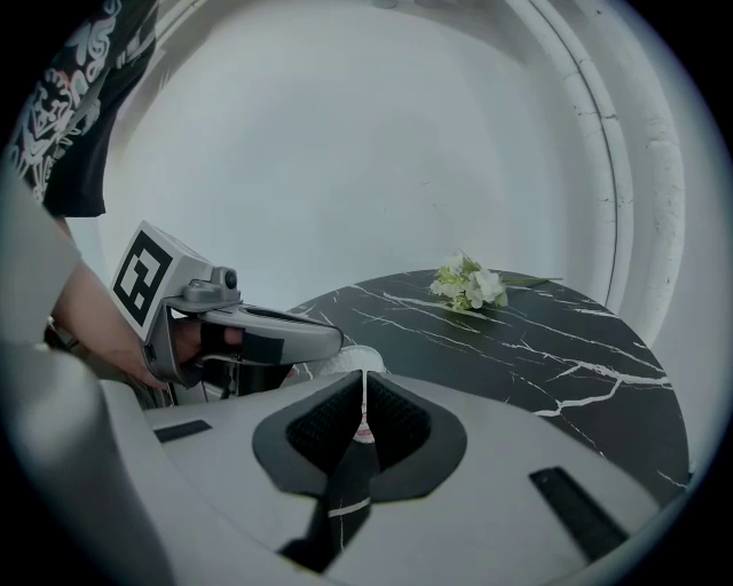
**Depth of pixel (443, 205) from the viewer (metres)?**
0.509 m

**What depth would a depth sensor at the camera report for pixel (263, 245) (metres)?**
0.633 m

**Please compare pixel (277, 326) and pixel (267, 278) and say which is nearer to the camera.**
Pixel (277, 326)

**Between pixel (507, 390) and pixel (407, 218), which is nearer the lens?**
Pixel (507, 390)

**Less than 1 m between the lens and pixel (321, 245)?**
Yes

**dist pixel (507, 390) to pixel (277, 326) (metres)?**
0.218 m

